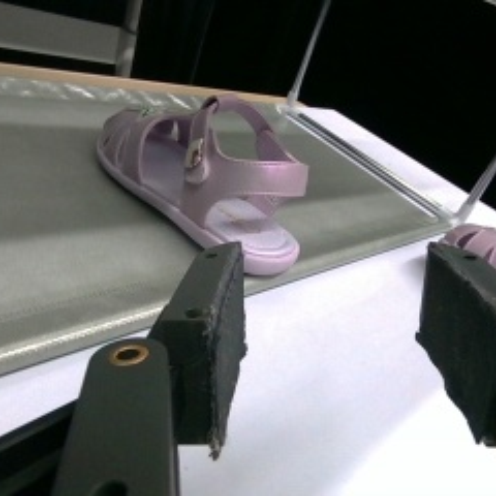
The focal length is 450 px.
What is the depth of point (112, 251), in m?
0.230
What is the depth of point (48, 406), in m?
0.153
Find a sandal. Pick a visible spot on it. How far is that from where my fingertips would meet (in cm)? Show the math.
Where the fingertips would meet: at (336, 274), depth ≈ 11.2 cm
Sandal: at (213, 191), depth ≈ 23.2 cm
Forward = object depth − fingertip depth = 23.2 − 11.2 = 12.0 cm
Right of the fingertips ≈ -5.2 cm
Down from the fingertips ≈ -3.6 cm
Distance = √(forward² + right² + down²) = √(12.0² + (-5.2)² + (-3.6)²) = 13.6 cm
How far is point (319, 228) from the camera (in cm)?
33.3
